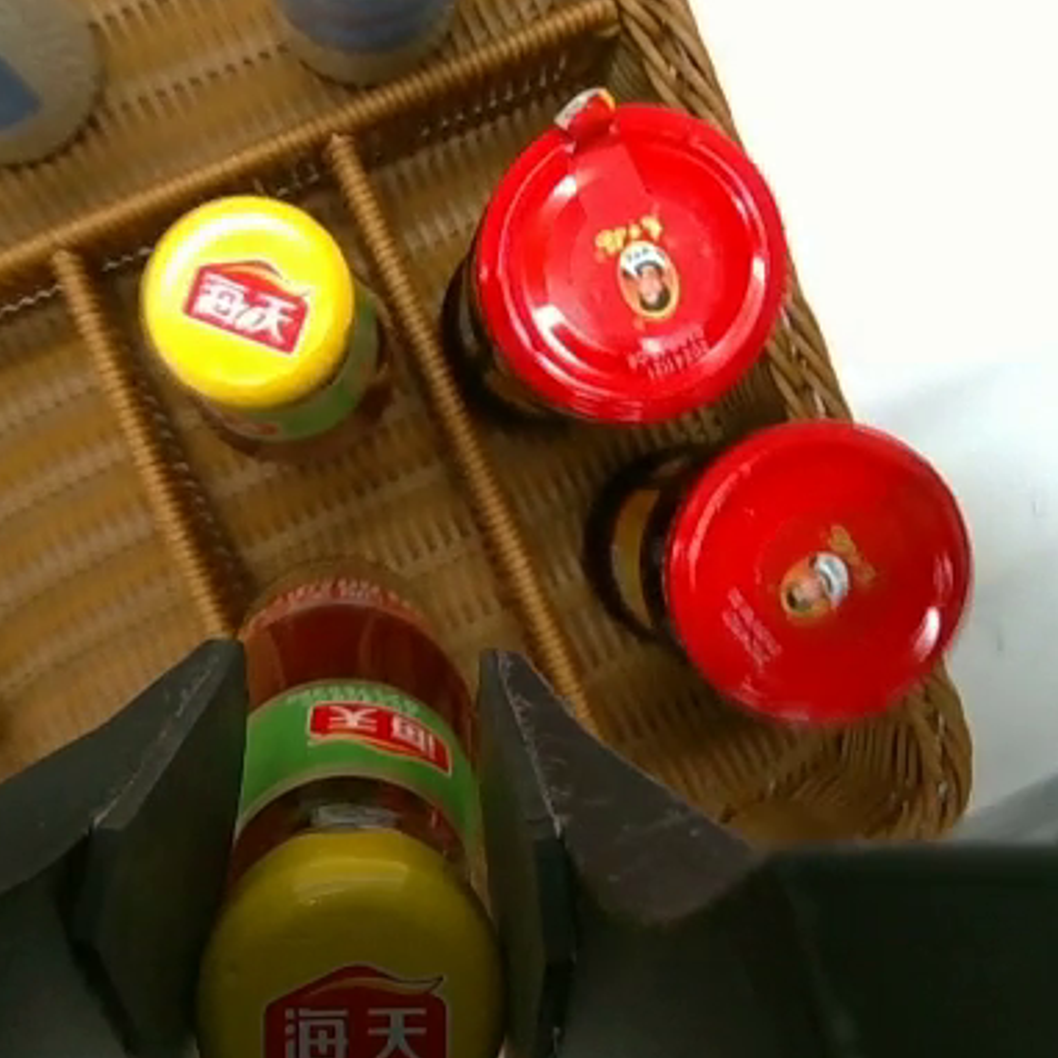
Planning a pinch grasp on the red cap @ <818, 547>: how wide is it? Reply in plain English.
A grasp on the red cap @ <818, 547> requires a jaw opening of about 6.5 cm.
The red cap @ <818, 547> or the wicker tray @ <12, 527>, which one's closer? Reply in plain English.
Measured from the camera, the closer of the wicker tray @ <12, 527> and the red cap @ <818, 547> is the red cap.
